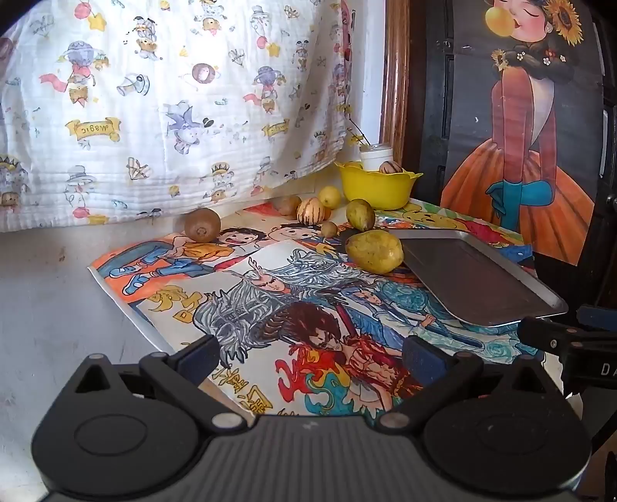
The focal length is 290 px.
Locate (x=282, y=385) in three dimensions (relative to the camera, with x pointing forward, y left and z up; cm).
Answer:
(16.7, 1.8, -7.3)

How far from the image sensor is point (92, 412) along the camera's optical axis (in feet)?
0.16

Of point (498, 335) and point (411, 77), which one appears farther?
point (411, 77)

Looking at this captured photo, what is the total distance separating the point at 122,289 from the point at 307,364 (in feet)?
0.69

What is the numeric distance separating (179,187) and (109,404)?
0.35 m

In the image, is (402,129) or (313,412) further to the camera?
(402,129)

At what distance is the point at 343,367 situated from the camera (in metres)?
0.19

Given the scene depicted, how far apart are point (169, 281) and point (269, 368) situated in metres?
0.17

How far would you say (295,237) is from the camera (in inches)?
18.05

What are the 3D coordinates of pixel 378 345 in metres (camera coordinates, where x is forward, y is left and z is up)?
(0.225, -0.055, -0.063)

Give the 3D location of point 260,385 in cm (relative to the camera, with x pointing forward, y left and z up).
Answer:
(16.2, 3.1, -7.1)

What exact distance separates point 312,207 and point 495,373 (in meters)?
0.45

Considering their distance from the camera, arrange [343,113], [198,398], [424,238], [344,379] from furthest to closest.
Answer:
[343,113] > [424,238] > [344,379] > [198,398]

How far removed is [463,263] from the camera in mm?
398

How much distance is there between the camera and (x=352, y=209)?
509mm

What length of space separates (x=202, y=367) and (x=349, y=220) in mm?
444

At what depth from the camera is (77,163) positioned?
0.758 ft

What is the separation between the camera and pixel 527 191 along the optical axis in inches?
29.06

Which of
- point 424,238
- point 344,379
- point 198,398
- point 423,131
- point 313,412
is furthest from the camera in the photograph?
point 423,131

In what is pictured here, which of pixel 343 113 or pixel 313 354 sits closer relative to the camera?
pixel 313 354

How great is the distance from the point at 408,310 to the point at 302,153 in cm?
42.8

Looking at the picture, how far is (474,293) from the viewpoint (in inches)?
12.37

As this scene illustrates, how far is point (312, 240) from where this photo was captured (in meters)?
0.44
